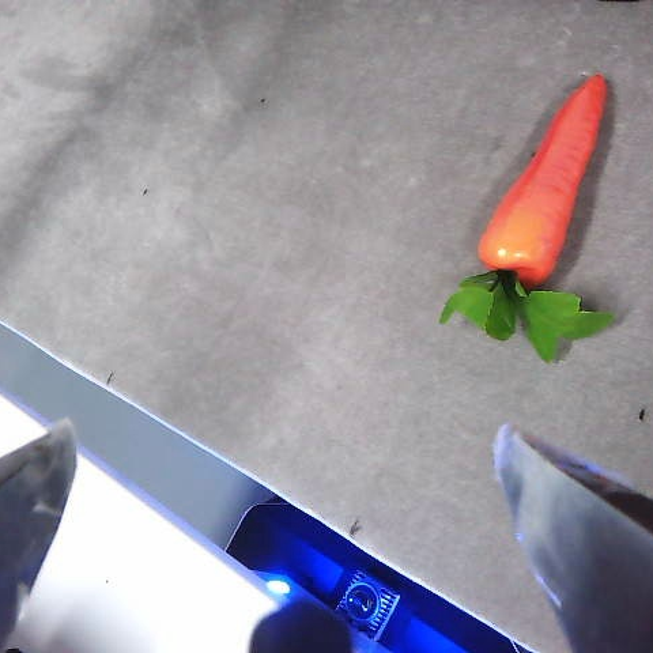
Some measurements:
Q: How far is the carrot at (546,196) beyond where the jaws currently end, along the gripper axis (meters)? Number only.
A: 0.230
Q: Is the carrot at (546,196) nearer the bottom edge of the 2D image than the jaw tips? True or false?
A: False
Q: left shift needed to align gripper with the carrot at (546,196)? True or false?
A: False
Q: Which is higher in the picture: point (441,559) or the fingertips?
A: The fingertips
